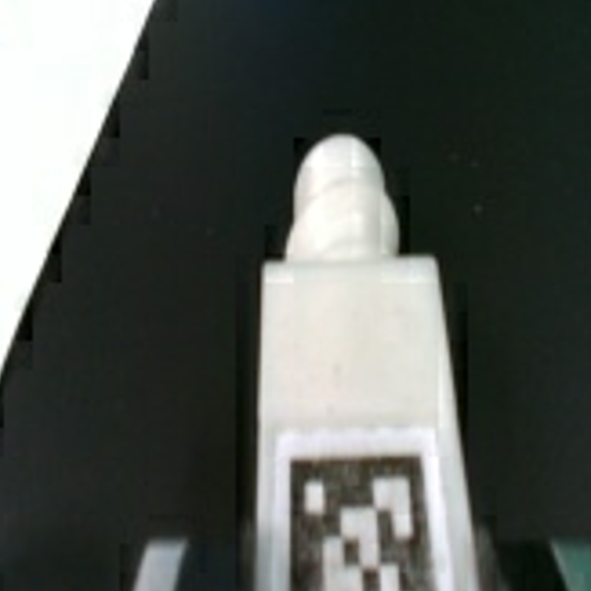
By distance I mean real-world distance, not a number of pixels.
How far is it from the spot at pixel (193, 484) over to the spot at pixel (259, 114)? That's roughly 68 mm.
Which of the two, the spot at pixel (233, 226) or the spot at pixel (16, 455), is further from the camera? the spot at pixel (233, 226)
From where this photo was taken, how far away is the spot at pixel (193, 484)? Depth: 118 mm.
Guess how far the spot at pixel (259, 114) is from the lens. The spot at pixel (259, 114) sits about 163 mm away.
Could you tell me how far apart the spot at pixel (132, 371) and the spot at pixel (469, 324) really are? They're about 77 mm apart.
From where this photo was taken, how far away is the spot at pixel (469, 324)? The depth is 132 mm.
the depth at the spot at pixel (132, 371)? Somewhere near 129 mm.
